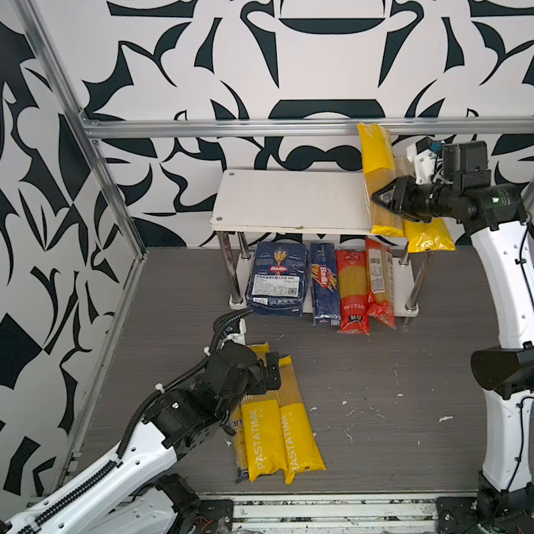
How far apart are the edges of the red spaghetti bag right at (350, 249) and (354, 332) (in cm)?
26.7
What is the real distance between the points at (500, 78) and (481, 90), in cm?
4.4
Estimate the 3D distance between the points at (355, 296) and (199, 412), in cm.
56.4
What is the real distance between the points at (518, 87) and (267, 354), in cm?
84.3
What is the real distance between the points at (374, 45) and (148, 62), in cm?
49.7
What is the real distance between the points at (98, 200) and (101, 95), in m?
0.28
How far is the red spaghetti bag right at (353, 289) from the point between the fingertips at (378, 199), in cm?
29.6
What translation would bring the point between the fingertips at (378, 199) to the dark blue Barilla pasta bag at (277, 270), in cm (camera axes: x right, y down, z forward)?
-22.4, 13.7, 21.0
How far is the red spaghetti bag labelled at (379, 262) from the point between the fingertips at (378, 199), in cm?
29.4
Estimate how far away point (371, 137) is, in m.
0.80
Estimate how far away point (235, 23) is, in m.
0.79
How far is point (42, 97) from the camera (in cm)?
83.7
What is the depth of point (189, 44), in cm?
82.1
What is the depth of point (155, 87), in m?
0.88
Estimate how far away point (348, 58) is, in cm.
84.7
